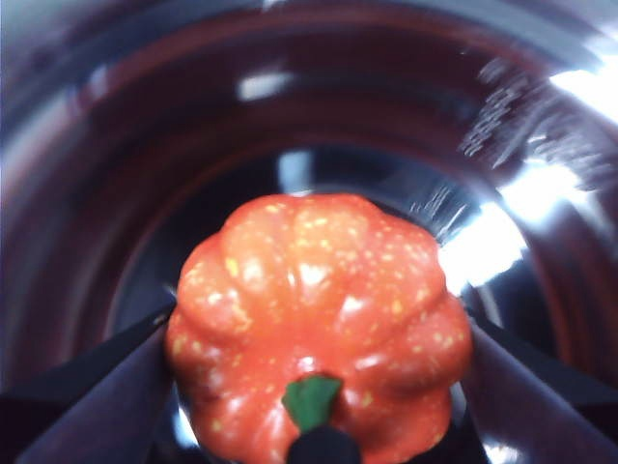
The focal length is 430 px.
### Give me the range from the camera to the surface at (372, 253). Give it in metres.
0.107 m.

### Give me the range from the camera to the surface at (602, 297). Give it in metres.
0.155 m.

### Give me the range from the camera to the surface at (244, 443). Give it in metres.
0.099 m.

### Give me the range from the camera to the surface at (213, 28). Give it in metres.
0.146 m.

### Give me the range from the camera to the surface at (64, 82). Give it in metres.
0.142 m.

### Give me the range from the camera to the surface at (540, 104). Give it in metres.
0.149 m.

